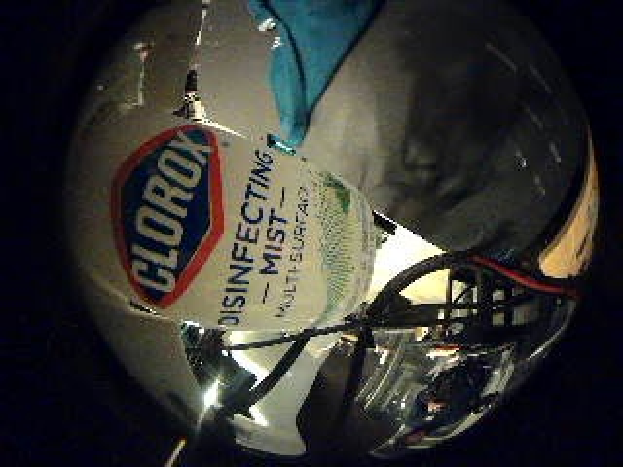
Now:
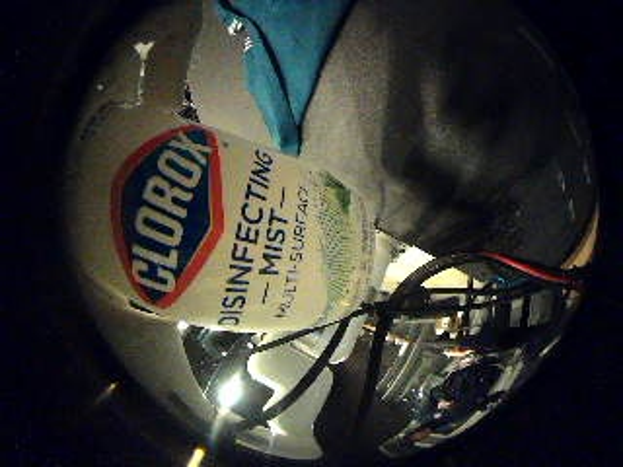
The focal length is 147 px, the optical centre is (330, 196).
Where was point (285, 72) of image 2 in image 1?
[306, 70]
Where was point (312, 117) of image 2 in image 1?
[320, 108]
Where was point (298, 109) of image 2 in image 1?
[311, 100]
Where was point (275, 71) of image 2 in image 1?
[297, 68]
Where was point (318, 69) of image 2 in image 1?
[332, 72]
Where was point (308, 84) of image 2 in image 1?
[323, 82]
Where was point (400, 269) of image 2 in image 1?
[379, 277]
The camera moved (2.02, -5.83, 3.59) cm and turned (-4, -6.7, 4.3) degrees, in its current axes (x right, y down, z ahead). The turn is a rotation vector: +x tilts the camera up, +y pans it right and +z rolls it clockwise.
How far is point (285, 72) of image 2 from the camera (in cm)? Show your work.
In image 1: (306, 70)
Lens distortion: too large to triangulate
Estimated depth ≈ 13.6 cm
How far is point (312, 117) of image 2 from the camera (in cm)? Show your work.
In image 1: (320, 108)
Lens distortion: too large to triangulate
Estimated depth ≈ 17.5 cm
